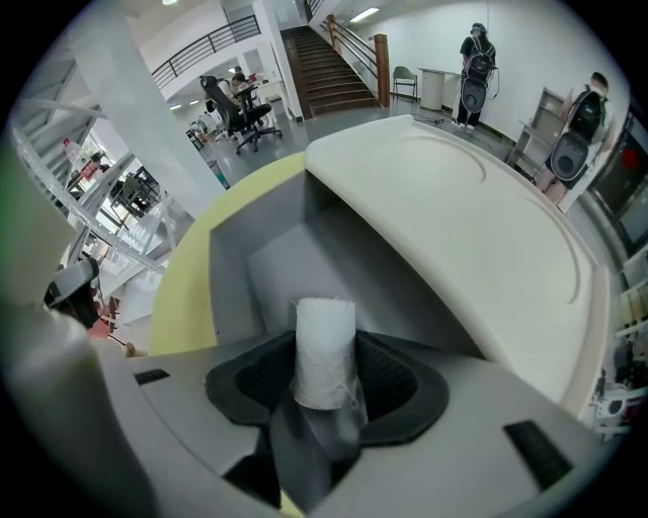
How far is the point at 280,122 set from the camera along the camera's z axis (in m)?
2.136

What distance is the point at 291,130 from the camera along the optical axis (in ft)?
5.879

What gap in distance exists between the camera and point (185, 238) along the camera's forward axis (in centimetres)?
23.5

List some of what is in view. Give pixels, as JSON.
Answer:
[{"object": "box", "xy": [231, 265]}, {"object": "white roll", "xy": [324, 339]}]

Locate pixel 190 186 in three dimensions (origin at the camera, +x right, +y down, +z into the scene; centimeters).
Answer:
(-81.5, -42.8, 68.6)

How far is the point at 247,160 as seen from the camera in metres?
1.515

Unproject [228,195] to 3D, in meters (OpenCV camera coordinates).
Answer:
(-0.200, -0.126, 0.266)

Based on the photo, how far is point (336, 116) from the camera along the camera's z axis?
1.807 meters

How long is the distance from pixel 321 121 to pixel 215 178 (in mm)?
1789

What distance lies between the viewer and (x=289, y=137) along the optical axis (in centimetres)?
163.2

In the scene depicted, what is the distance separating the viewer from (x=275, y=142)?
1631 mm

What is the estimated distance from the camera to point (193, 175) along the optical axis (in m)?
0.687

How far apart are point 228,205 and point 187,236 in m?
0.105
